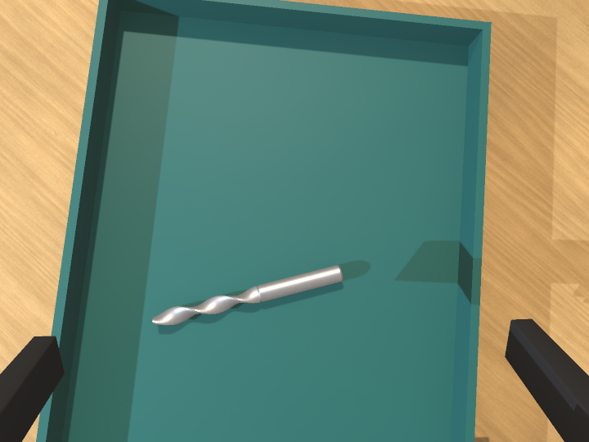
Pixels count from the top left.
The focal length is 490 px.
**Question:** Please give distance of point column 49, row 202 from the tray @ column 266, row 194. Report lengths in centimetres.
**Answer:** Estimated: 7.9 centimetres.

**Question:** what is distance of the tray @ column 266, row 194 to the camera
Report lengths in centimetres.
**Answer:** Maybe 17.9 centimetres.

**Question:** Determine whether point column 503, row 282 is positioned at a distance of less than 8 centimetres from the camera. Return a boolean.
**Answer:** False

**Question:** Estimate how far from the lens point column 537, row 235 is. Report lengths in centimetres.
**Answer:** Estimated at 18.5 centimetres.

